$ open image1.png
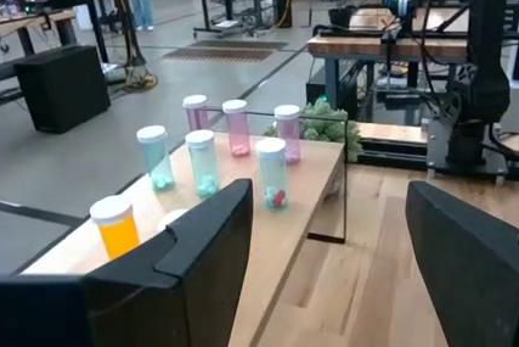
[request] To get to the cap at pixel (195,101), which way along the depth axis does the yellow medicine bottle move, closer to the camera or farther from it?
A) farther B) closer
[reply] A
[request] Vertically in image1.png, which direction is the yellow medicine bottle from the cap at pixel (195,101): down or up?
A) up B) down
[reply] B
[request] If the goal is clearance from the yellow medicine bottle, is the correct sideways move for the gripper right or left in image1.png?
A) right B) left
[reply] A
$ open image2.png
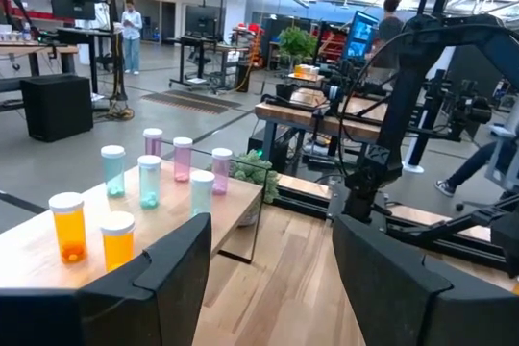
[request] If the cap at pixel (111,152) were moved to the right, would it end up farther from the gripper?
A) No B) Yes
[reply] A
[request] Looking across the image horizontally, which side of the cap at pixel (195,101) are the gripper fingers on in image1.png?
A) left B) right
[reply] B
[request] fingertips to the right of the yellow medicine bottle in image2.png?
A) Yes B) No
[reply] A
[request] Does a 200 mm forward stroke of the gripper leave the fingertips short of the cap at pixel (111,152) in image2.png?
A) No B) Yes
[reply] B
